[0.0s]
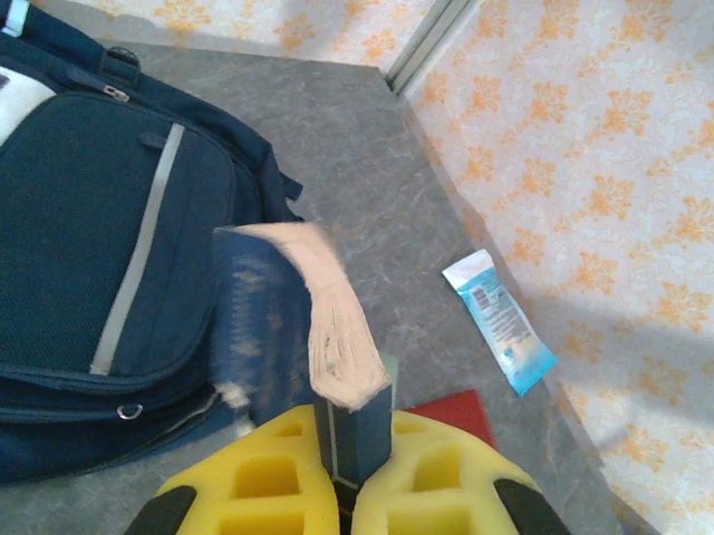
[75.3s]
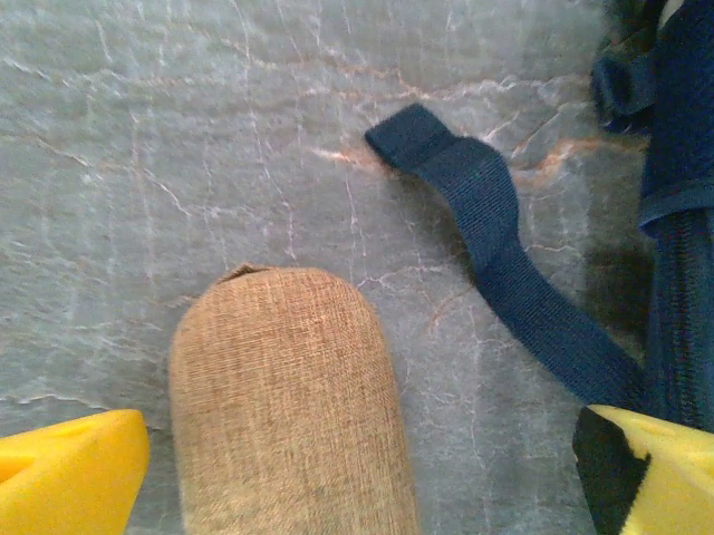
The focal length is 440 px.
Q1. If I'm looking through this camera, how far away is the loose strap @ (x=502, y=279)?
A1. around 162 millimeters

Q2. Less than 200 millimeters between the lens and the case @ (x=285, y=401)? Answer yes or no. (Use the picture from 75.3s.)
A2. yes

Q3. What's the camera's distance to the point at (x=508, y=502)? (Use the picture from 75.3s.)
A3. around 157 millimeters

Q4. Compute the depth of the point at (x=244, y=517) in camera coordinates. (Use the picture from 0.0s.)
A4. around 59 millimeters

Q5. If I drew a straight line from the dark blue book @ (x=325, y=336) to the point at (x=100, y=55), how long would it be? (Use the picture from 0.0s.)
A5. around 446 millimeters

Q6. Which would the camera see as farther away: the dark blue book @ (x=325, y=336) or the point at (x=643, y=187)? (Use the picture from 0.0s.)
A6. the point at (x=643, y=187)

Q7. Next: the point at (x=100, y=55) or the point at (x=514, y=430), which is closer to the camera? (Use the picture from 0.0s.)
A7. the point at (x=100, y=55)

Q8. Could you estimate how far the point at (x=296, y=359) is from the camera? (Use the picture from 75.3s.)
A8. around 110 millimeters

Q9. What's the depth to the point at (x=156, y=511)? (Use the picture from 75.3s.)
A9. around 128 millimeters

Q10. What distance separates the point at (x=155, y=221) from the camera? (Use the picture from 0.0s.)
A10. around 330 millimeters

